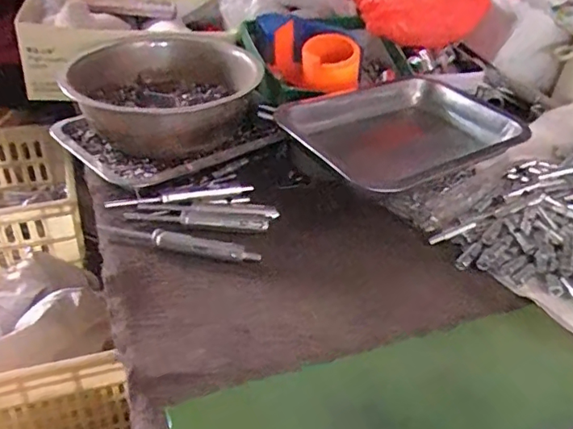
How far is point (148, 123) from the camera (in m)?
0.61
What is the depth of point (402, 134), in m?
0.57
